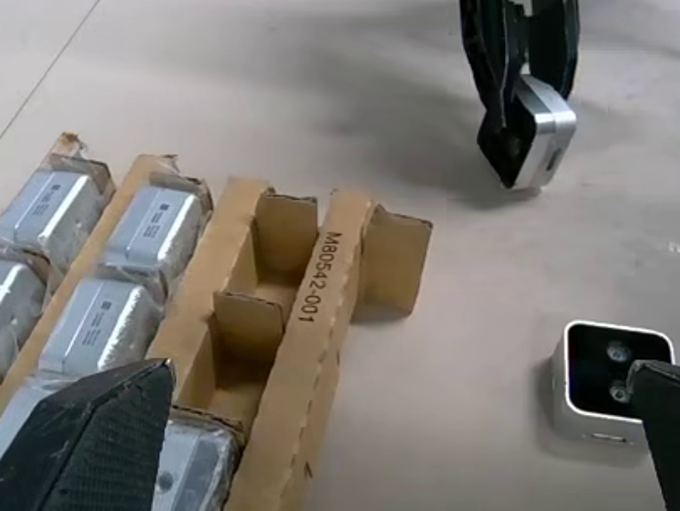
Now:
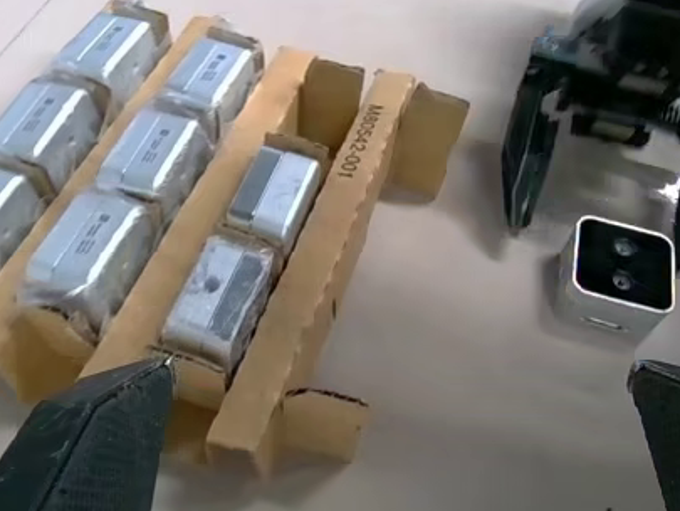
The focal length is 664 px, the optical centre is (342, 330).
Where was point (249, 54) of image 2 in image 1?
[193, 198]
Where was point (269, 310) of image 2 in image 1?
[233, 494]
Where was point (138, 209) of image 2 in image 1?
hidden
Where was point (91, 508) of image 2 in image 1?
on the gripper
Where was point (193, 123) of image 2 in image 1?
[137, 290]
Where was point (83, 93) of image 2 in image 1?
[20, 267]
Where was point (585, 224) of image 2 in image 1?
[573, 330]
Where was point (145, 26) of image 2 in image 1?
[84, 179]
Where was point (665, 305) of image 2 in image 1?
hidden
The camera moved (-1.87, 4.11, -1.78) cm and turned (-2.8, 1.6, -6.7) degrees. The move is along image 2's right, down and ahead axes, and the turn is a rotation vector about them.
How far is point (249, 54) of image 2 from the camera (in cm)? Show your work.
Same point in image 1: (193, 198)
Lens distortion: small
With the camera's turn undone = (193, 198) rotated by (2.8, -1.6, 6.7) degrees = (190, 145)
Parallax in y = 145 - 54 = 91 px
Pixels from centre = 145 - 330 = -185 px
Depth = (focal length * move down - pixels from centre * move ahead) / parallax = (664 * 4.11 - (-185) * (-1.78)) / 91 = (2729.04 - 329.3) / 91 = 2399.74 / 91 = 26.4 cm
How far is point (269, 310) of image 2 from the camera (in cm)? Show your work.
Same point in image 1: (233, 494)
Lens distortion: small
With the camera's turn undone = (233, 494) rotated by (2.8, -1.6, 6.7) degrees = (199, 446)
Parallax in y = 446 - 310 = 136 px
Pixels from centre = 446 - 330 = 116 px
Depth = (focal length * move down - pixels from centre * move ahead) / parallax = (664 * 4.11 - 116 * (-1.78)) / 136 = (2729.04 - (-206.48)) / 136 = 2935.52 / 136 = 21.6 cm
